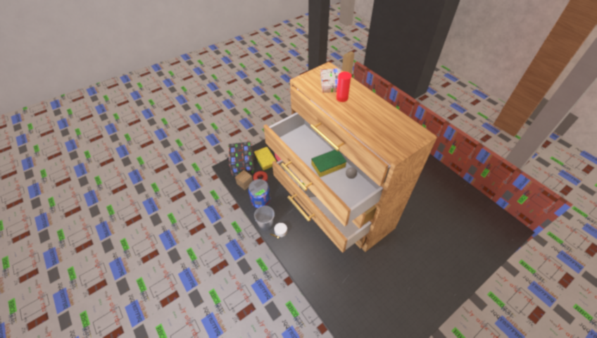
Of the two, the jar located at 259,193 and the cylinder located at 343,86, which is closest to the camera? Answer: The cylinder.
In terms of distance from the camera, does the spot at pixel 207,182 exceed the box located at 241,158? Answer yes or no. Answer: Yes.
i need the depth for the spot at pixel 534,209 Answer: About 1.27 metres.
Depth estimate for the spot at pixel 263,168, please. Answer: About 1.53 metres.
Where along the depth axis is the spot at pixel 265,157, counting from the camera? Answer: About 1.55 metres.
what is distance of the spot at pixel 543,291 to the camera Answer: About 1.77 metres.
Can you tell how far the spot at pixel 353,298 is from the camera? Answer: About 1.17 metres.
